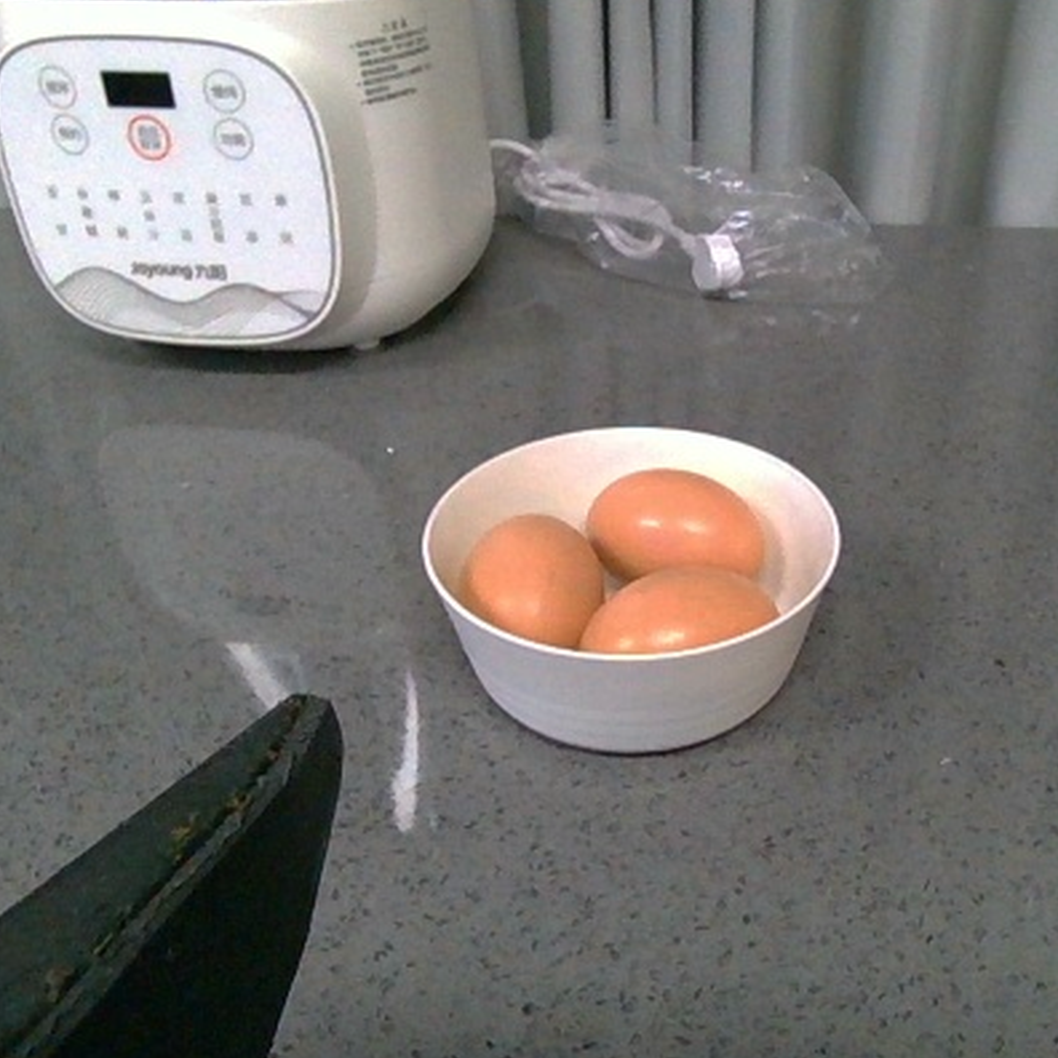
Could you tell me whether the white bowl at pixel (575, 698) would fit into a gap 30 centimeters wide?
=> Yes
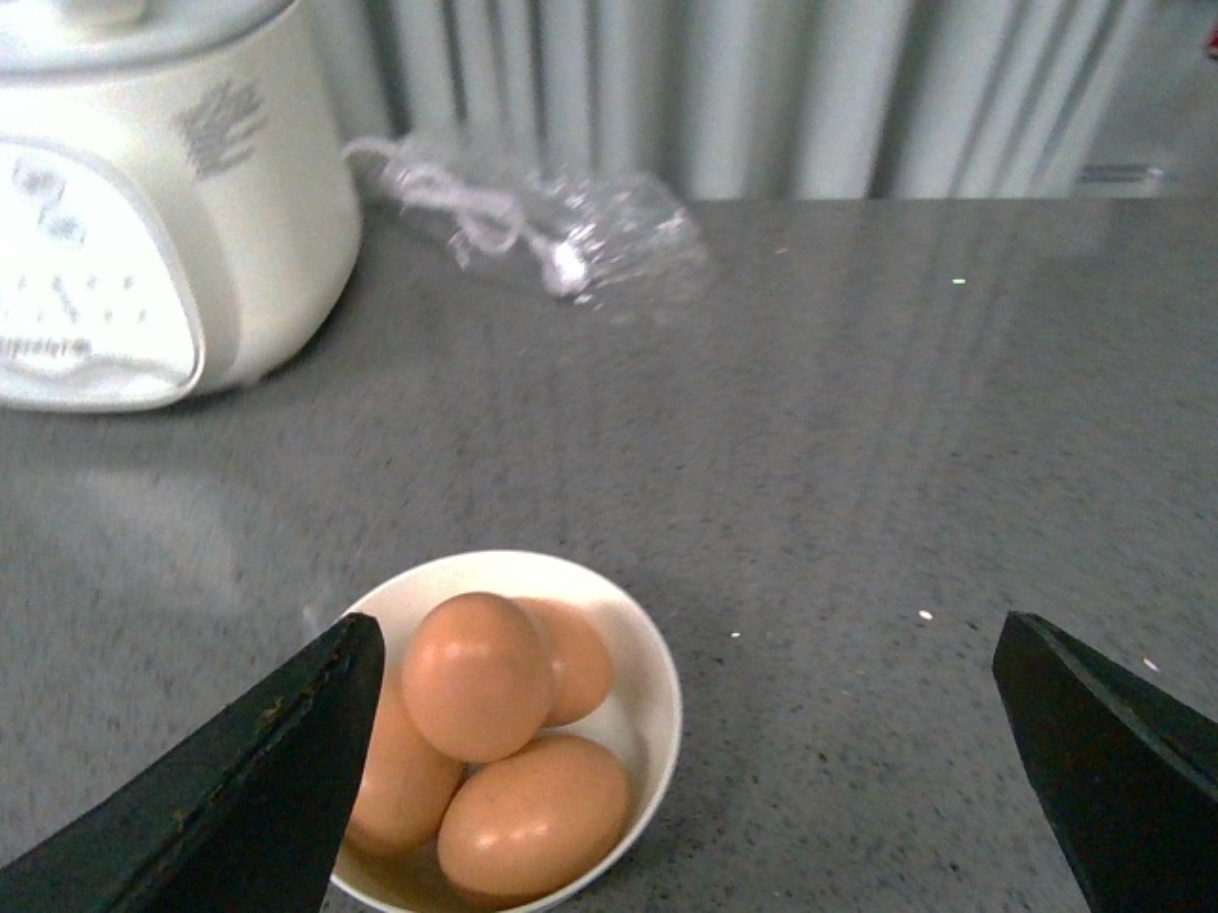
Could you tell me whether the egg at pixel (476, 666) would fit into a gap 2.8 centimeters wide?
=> No
